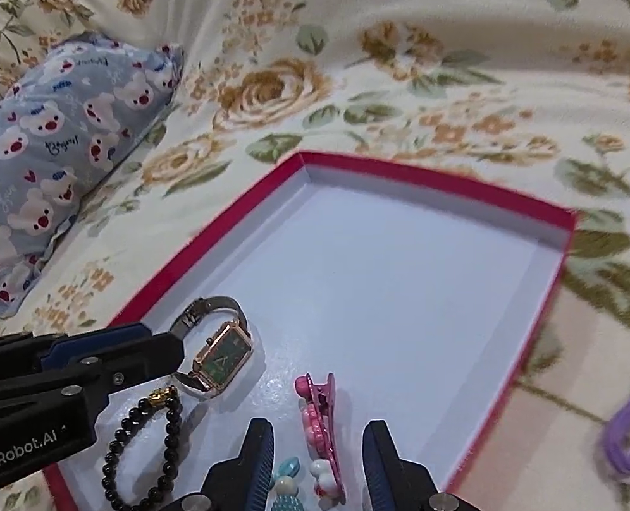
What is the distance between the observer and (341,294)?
0.692ft

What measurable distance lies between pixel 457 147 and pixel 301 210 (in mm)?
146

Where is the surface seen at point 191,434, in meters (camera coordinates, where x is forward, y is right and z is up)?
(0.172, -0.062, -0.087)

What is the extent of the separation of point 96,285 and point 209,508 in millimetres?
344

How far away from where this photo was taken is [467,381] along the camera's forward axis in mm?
153

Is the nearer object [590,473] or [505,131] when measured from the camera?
[590,473]

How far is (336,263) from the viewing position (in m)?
0.229

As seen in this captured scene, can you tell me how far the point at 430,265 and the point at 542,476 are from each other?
12.4cm

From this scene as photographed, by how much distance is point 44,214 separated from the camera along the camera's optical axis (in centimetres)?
46.3

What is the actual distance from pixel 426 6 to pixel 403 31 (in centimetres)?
4.3

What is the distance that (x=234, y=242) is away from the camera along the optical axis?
10.54 inches

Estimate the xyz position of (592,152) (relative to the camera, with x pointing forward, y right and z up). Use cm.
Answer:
(24.2, 21.3, 9.2)

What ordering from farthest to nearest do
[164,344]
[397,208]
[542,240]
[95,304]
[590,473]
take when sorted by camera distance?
[95,304] > [397,208] > [542,240] > [164,344] > [590,473]

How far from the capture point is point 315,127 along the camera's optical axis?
0.422m

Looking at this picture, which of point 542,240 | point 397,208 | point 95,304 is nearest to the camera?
point 542,240

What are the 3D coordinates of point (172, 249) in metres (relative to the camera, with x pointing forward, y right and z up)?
(0.337, -0.127, 0.009)

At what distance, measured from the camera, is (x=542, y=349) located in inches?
6.10

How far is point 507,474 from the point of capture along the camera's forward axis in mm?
117

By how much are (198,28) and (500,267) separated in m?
0.598

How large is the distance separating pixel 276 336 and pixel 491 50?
393mm

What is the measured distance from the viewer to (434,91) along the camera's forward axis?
38.3cm

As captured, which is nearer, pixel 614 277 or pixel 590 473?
pixel 590 473

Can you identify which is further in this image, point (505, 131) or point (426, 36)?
point (426, 36)
